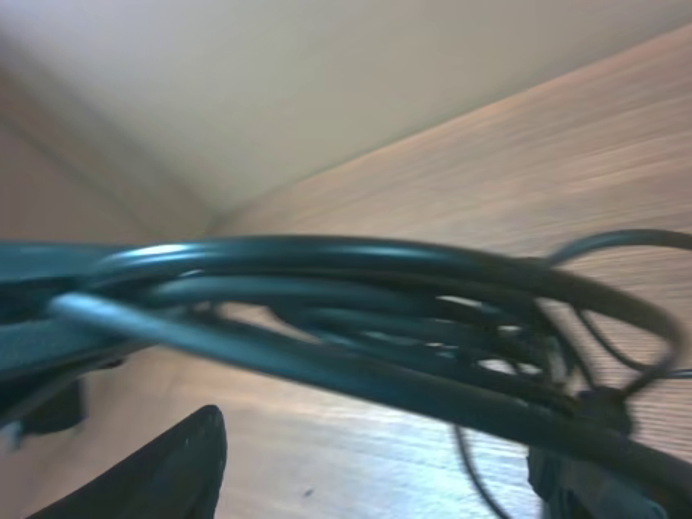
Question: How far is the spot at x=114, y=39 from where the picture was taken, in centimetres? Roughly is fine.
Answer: approximately 69 centimetres

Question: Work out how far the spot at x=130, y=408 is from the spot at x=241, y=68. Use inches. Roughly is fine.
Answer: approximately 19 inches

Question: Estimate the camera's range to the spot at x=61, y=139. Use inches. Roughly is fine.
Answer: approximately 33 inches

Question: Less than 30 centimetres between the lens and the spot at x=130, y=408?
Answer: no

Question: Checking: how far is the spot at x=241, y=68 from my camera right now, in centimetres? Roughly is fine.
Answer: approximately 64 centimetres

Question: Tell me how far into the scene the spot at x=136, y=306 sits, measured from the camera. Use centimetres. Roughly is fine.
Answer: approximately 8 centimetres

